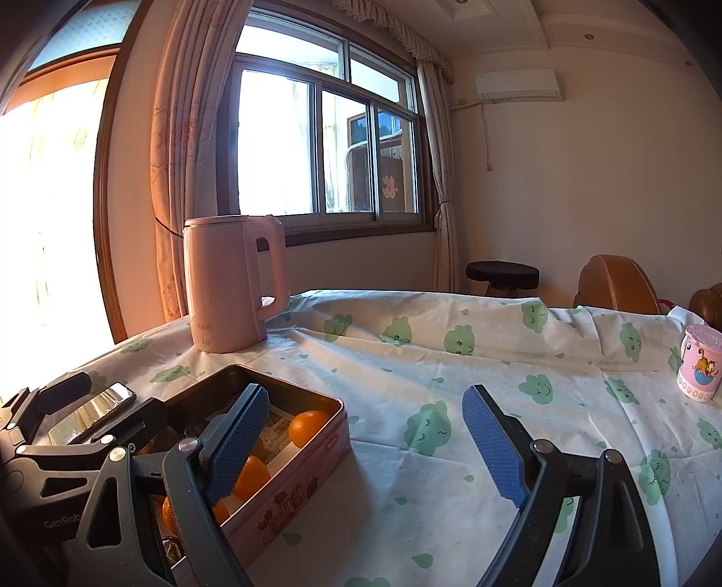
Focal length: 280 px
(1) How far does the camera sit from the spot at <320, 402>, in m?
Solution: about 0.228 m
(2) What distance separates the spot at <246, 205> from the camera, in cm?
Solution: about 116.6 cm
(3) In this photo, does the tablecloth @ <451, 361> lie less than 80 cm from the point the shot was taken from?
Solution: yes
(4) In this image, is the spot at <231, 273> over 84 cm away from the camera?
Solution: no
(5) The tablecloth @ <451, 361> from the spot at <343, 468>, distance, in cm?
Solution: about 20.7 cm
